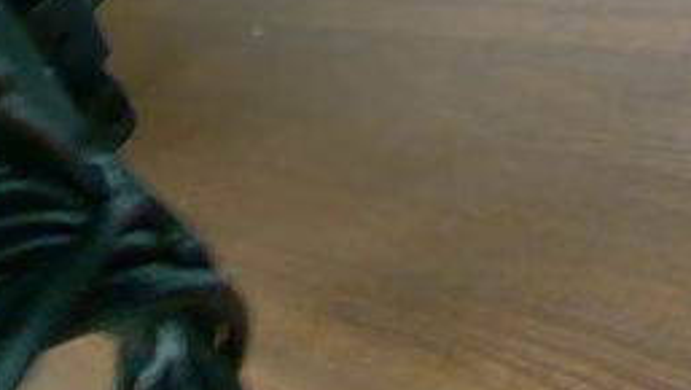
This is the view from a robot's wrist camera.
* **the spot at pixel (44, 227) range from camera:** 13.6 cm
* **the spot at pixel (689, 184) / the spot at pixel (114, 186) distance:** 48.1 cm
* **the spot at pixel (116, 25) vs the spot at pixel (202, 135) farther:** The spot at pixel (116, 25)
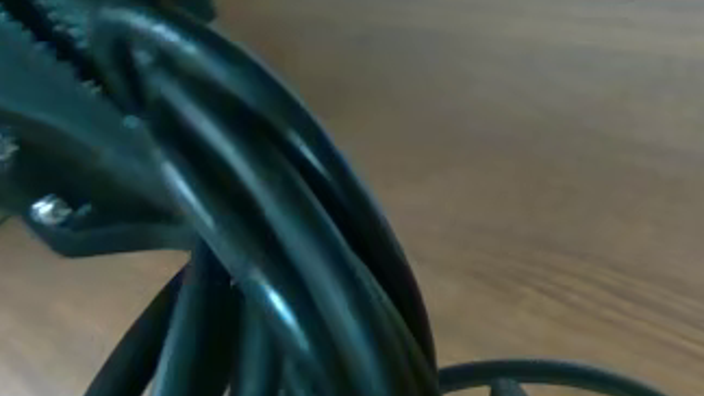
* **the spot at pixel (526, 14) range from camera:** 72.7 cm
* **the spot at pixel (472, 42) / the spot at pixel (70, 277) distance:** 47.8 cm
* **the spot at pixel (83, 11) vs the spot at pixel (472, 42) farther:** The spot at pixel (472, 42)
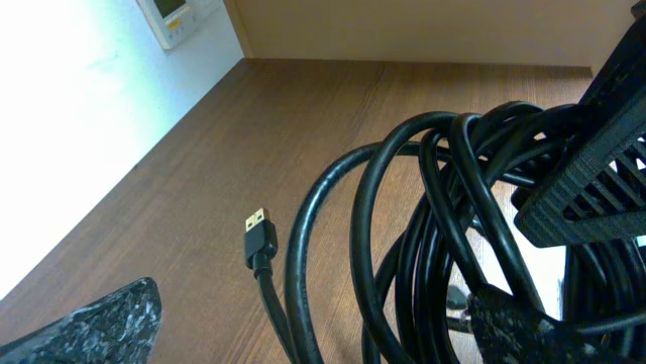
* **the spot at pixel (475, 64) range from camera:** 69.9 cm
* **the spot at pixel (576, 18) / the spot at pixel (475, 64) distance:** 17.8 cm
